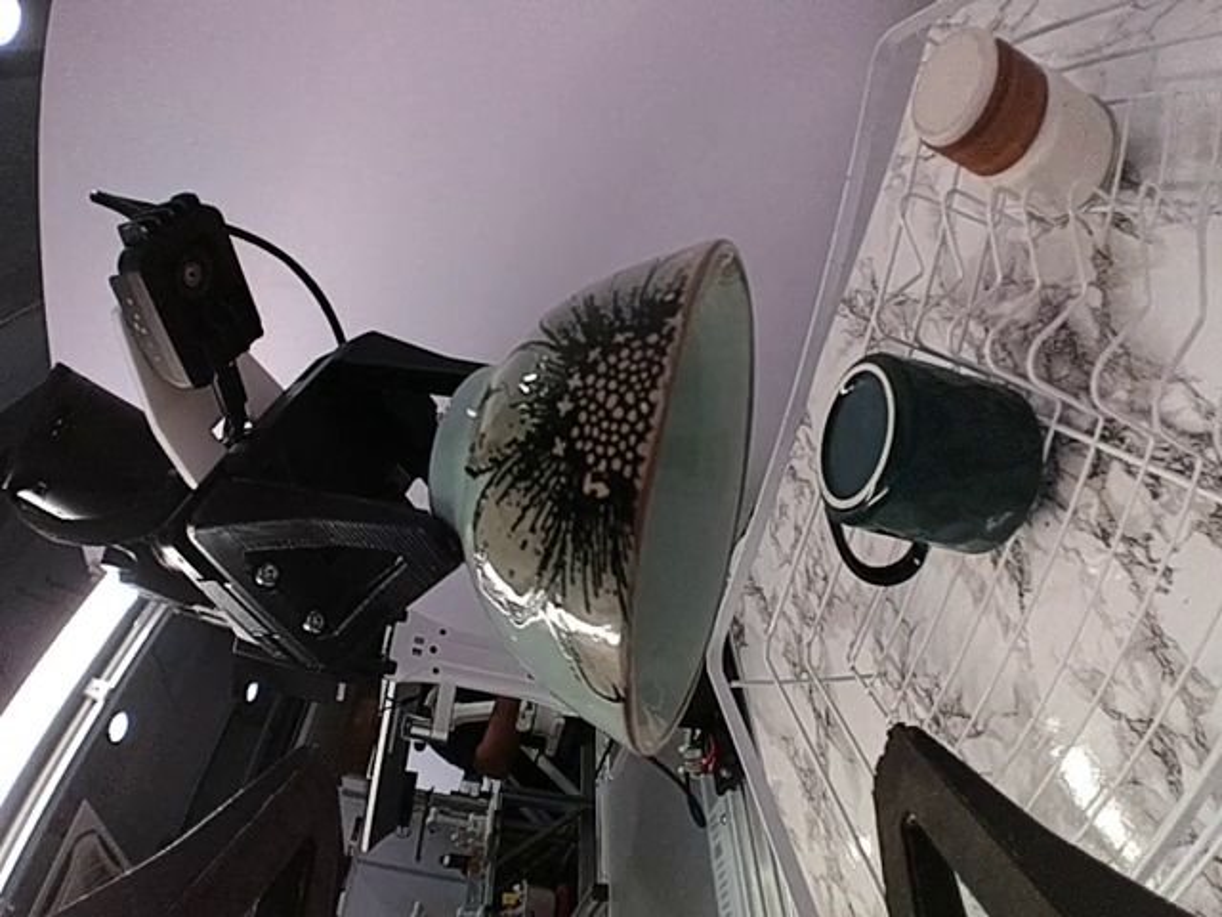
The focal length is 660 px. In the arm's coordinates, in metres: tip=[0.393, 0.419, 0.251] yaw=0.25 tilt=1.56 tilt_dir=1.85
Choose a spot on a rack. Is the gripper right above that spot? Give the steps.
Rack: at (1058, 658)
Where the gripper would land: right of the picture
Gap right in the picture: about -0.047 m
Gap up in the picture: about 0.113 m
Picture right, in the arm's axes = (cos(yaw), sin(yaw)) = (cos(0.25), sin(0.25)) = (0.969, 0.247)
Picture up, in the arm's axes = (-sin(yaw), cos(yaw)) = (-0.247, 0.969)
Move = gap right * picture right + gap up * picture up = -0.047 * (0.969, 0.247) + 0.113 * (-0.247, 0.969) = (-0.073, 0.098) m
Goal = tip + move = (0.393, 0.419) + (-0.073, 0.098) = (0.320, 0.517) m
Length of the move = sqrt((-0.073)^2 + 0.098^2) = 0.122 m
Lined up (within 0.02 m)? 0.122 >= 0.02, so no
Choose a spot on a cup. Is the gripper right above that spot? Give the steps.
Cup: at (930, 457)
Where the gripper would land: right of the picture
Gap right in the picture: about 0.010 m, ignoring height (the point only appears left of the landing spot because of the viewpoint)
Gap up in the picture: about 0.160 m
Picture right, in the arm's axes = (cos(yaw), sin(yaw)) = (cos(0.25), sin(0.25)) = (0.969, 0.247)
Picture up, in the arm's axes = (-sin(yaw), cos(yaw)) = (-0.247, 0.969)
Move = gap right * picture right + gap up * picture up = 0.010 * (0.969, 0.247) + 0.160 * (-0.247, 0.969) = (-0.030, 0.158) m
Goal = tip + move = (0.393, 0.419) + (-0.030, 0.158) = (0.363, 0.577) m
Length of the move = sqrt((-0.030)^2 + 0.158^2) = 0.161 m
Lined up (within 0.02 m)? 0.161 >= 0.02, so no
